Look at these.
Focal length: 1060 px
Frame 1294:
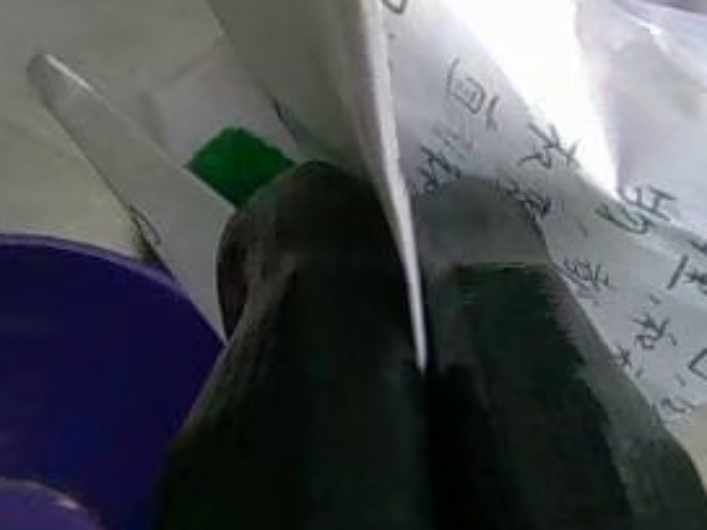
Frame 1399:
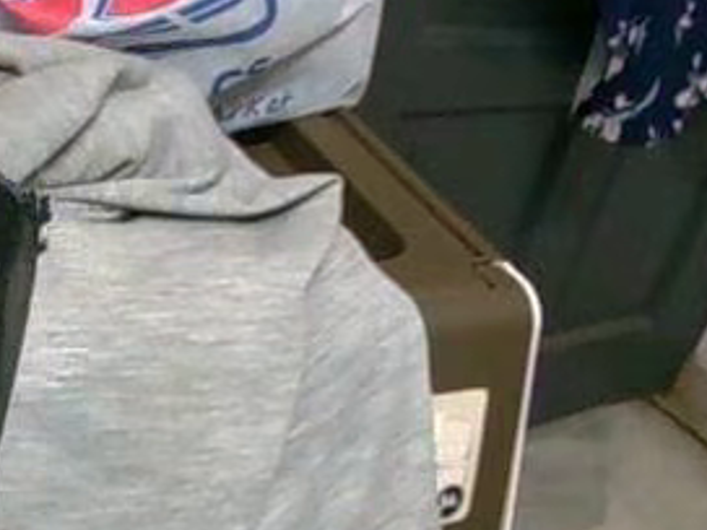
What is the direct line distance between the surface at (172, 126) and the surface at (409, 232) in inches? 4.1 in
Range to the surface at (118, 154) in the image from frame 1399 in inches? 12.2 in
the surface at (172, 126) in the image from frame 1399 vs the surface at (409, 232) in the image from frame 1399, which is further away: the surface at (409, 232) in the image from frame 1399
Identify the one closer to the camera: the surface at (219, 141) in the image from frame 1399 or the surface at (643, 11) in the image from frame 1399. the surface at (219, 141) in the image from frame 1399
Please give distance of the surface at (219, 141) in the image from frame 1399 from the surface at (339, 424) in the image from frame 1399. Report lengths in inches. 4.0 in
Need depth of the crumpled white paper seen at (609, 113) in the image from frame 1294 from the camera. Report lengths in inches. 3.5 in
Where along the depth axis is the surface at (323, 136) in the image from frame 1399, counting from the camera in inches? 17.3 in
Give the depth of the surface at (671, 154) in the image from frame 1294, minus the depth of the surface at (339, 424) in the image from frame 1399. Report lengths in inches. -8.5 in
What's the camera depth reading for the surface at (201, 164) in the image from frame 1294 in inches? 4.1 in
